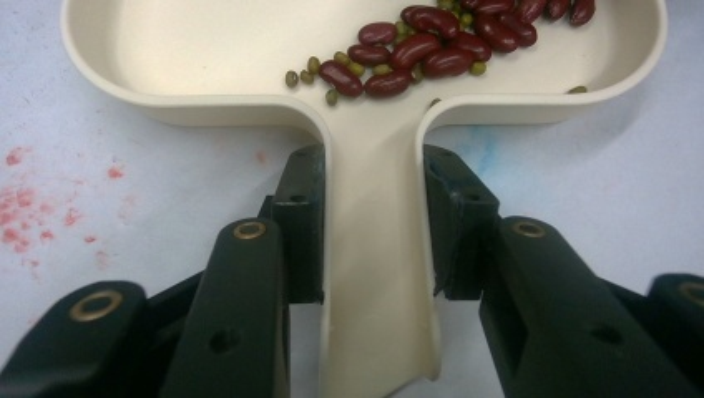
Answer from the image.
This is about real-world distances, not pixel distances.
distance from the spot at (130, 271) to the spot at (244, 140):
5 cm
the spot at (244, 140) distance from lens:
12 cm
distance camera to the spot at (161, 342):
5 cm
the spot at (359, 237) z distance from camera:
10 cm
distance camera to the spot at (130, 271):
11 cm
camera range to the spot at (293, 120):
10 cm
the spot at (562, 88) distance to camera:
11 cm
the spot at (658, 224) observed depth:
11 cm
